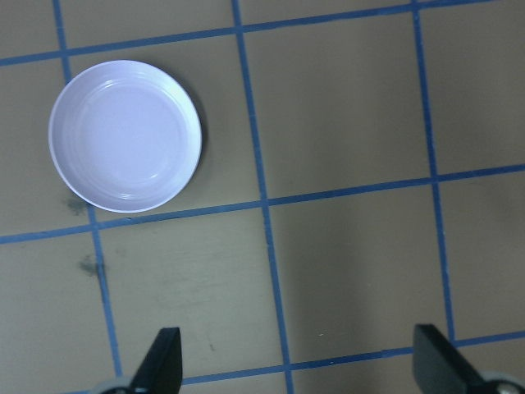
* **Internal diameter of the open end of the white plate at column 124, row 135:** 7 inches
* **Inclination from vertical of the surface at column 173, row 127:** 86 deg
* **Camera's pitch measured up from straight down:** 4 deg
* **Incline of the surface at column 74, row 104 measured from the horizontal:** 36 deg
